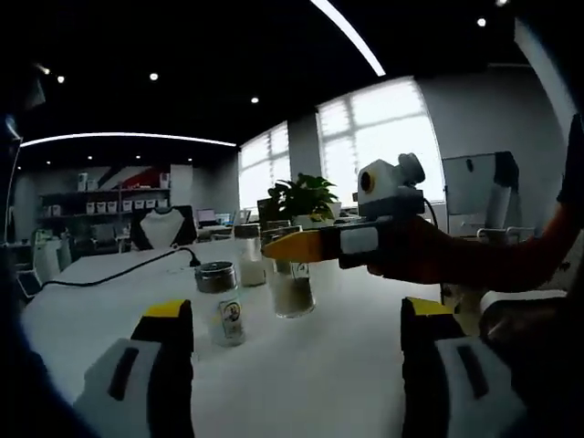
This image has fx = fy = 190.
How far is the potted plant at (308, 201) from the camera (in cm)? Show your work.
True size ≈ 36.4 cm
Edges: (269, 195), (331, 205)
Apparent size = √((331 - 269)² + (205 - 195)²) = 63 px
Distance from the camera = focal length · true size / apparent size = 190 · 36.4 / 63 = 109.8 cm
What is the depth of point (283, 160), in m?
3.443
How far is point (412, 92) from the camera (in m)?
1.789
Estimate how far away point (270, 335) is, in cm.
19.1
